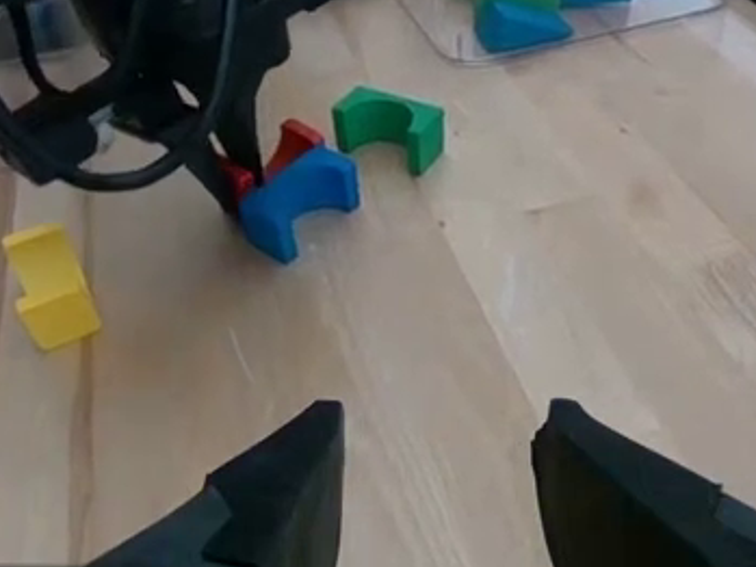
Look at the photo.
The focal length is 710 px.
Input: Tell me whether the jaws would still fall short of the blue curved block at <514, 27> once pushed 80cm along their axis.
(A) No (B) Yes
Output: (A)
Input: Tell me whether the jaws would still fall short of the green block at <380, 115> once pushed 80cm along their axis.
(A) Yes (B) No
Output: (B)
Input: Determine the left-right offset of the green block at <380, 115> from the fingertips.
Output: Left by 0.5in
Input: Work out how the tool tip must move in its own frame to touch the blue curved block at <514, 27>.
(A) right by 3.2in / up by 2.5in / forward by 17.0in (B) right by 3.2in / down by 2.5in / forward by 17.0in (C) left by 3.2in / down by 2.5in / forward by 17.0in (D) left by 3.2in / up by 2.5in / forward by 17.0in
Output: (A)
